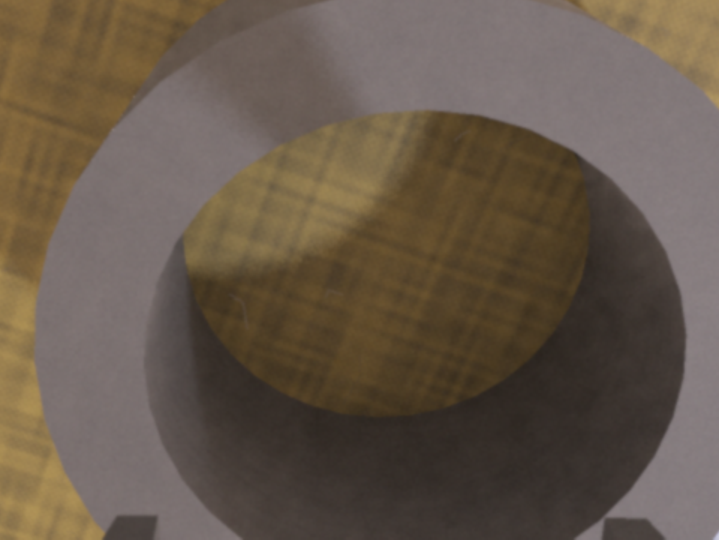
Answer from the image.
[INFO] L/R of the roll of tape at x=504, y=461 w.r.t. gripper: right
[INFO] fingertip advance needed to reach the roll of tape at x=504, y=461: 2.3 inches
